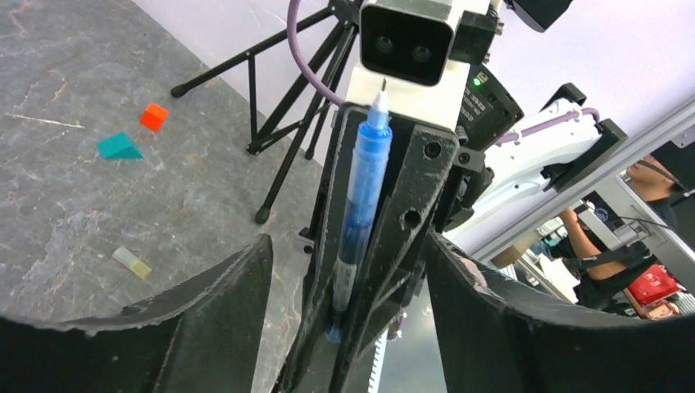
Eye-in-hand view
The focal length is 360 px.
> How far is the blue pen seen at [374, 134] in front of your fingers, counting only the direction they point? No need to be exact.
about 15mm
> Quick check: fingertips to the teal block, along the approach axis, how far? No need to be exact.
about 243mm
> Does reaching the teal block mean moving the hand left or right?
left
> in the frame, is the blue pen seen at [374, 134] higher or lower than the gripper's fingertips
higher
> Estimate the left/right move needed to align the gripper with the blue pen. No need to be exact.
right: 10mm
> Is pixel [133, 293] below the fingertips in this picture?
yes
